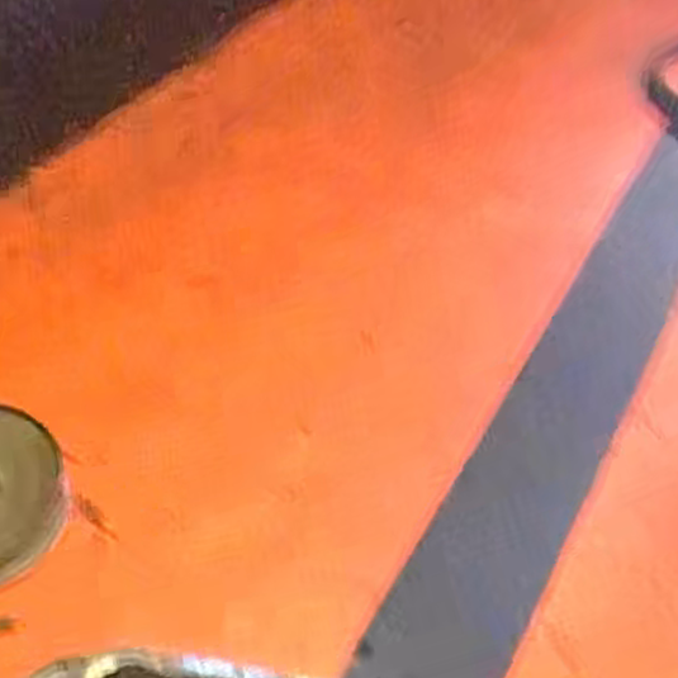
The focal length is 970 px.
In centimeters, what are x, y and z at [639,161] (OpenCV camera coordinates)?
(36.8, -21.8, 126.7)

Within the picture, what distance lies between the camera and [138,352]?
37.45 inches

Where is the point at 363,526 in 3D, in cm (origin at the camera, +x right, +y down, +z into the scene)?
(2.3, 19.4, 98.9)

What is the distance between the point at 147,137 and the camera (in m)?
1.119

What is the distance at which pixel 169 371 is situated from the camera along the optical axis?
37.66 inches

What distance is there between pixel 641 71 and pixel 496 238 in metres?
0.424

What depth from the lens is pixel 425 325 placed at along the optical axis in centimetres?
110.7

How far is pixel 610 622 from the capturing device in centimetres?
66.8

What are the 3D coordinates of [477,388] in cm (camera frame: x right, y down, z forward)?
(15.1, 5.8, 110.3)

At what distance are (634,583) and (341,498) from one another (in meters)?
0.368

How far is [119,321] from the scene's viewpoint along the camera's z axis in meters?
0.945

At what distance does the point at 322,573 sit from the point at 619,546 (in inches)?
13.26

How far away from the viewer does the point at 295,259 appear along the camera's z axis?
3.390ft

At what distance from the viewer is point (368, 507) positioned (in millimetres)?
1000

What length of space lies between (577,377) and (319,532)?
29.0 cm

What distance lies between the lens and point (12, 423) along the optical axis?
0.713 metres

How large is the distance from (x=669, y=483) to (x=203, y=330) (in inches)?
17.60
